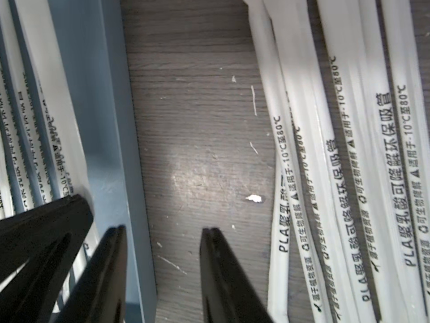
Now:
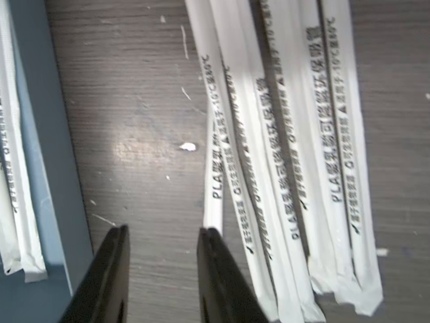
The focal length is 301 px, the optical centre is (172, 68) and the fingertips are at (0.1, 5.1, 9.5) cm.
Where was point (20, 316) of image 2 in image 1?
out of view
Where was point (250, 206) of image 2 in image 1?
[318, 262]
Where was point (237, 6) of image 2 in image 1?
[308, 72]
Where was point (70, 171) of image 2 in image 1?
[140, 213]
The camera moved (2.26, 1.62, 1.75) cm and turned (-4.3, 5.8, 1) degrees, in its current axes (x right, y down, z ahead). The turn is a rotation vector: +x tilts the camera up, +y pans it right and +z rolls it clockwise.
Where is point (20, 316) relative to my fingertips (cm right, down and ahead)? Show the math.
Match in image 1: out of view, so can't triangulate
Depth ≈ 18.7 cm
Right of the camera ≈ -9.4 cm
Down from the camera ≈ 14.4 cm
From the fingertips = (right, down, depth) − fingertips = (-9.4, 14.4, 18.7) − (0.1, 5.1, 9.5) = (-9.5, 9.3, 9.2) cm
Would the fingertips close on that exact spot? no
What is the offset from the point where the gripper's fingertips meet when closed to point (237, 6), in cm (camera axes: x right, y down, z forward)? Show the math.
Match in image 1: (308, 72)
Lens distortion: small, but non-square pixels can throw off triangulation
Depth ≈ 14.3 cm
Right of the camera = (x − centre x) × depth / focal length = (237 − 172) × 14.3 / 301 = 3.1 cm
Down from the camera = (y − centre y) × depth / focal length = (6 − 68) × 14.3 / 301 = -2.9 cm
From the fingertips = (right, down, depth) − fingertips = (3.1, -2.9, 14.3) − (0.1, 5.1, 9.5) = (3.0, -8.0, 4.8) cm
Would the fingertips close on that exact spot? no
